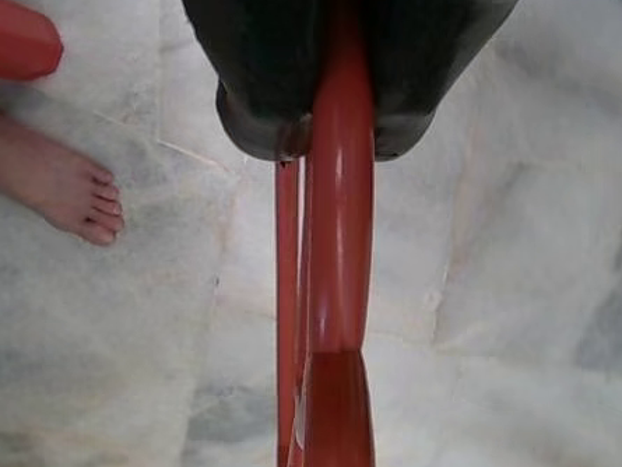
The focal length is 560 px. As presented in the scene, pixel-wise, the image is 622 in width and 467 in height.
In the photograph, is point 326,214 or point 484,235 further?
point 484,235

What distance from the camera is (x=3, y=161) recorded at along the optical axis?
0.58 metres

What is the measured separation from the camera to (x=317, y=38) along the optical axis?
0.06m

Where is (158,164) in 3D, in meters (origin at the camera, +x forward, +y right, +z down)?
(0.641, -0.177, -0.081)

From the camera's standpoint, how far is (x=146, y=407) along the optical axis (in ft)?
2.29

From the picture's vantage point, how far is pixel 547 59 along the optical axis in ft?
2.03

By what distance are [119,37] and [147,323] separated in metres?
0.34

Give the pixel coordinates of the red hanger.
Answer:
[336, 420]

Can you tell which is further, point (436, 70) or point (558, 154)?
point (558, 154)

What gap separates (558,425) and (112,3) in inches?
28.74

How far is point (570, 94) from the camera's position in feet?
2.06

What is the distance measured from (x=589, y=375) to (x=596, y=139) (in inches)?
11.32

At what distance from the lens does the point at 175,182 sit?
64.5 cm

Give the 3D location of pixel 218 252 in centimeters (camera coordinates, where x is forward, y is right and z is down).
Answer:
(66.0, -10.9, 2.1)

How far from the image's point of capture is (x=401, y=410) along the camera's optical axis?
27.33 inches

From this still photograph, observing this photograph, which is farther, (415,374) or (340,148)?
(415,374)

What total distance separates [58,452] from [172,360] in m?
0.19

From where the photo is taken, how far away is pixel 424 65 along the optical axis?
0.07m
